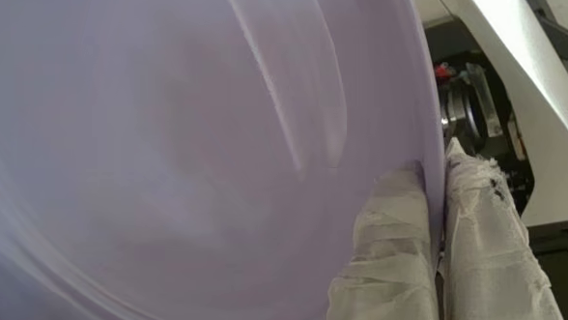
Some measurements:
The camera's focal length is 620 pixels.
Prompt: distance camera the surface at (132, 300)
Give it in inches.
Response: 9 inches from the camera.

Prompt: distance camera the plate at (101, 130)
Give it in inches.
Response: 9 inches from the camera.

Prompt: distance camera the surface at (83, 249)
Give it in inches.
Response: 9 inches from the camera.

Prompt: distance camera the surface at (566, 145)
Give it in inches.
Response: 35 inches from the camera.

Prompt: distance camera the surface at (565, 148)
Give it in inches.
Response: 35 inches from the camera.

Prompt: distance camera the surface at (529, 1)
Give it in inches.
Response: 34 inches from the camera.

